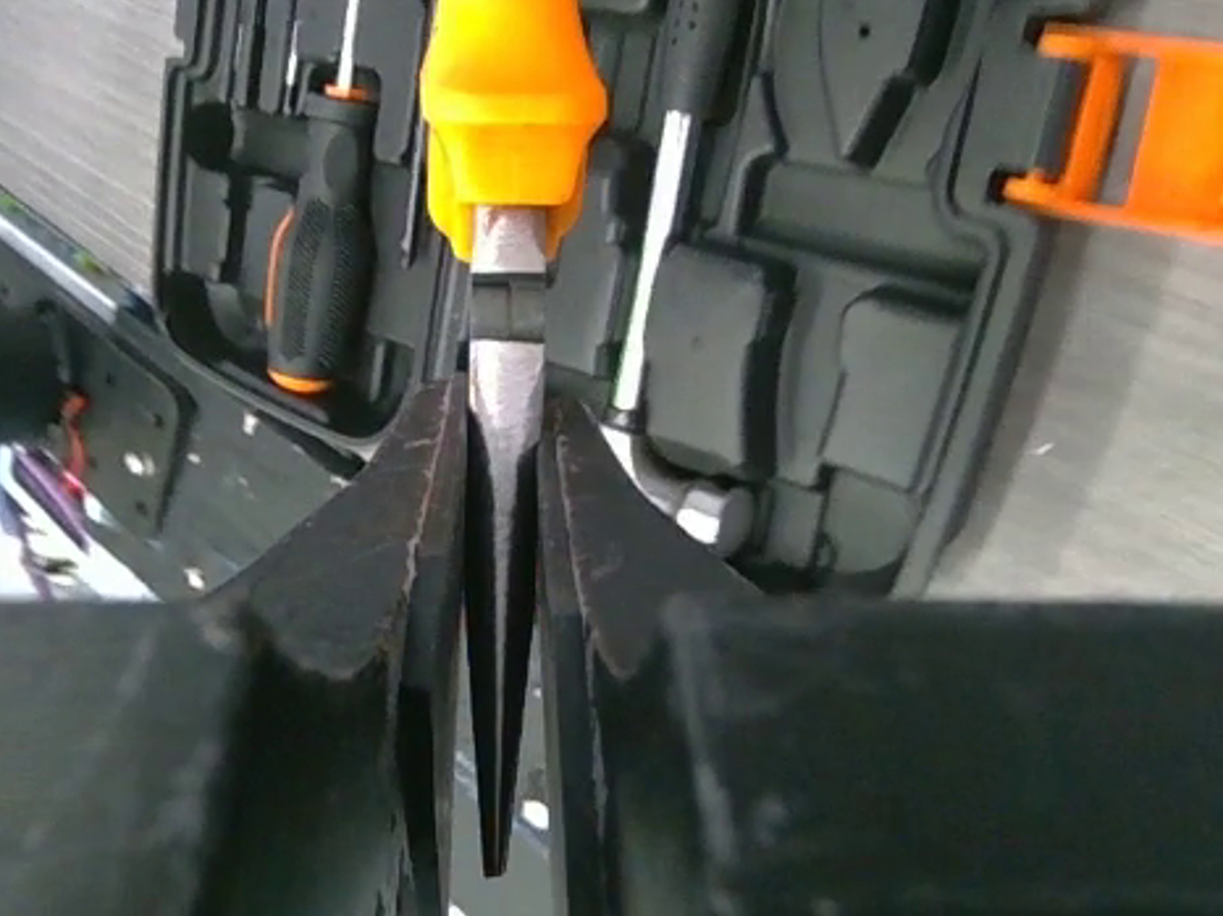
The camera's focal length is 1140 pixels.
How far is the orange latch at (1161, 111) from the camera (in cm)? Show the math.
Real size ≈ 3.7 cm
Edges: (1142, 229), (1174, 37)
Size in the image = √((1174 − 1142)² + (229 − 37)²) = 195 px
Distance from the camera = focal length × real size / size in the image = 1140 × 3.7 / 195 = 21.6 cm
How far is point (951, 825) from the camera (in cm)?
3.0
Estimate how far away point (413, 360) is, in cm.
35.4
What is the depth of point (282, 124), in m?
0.39
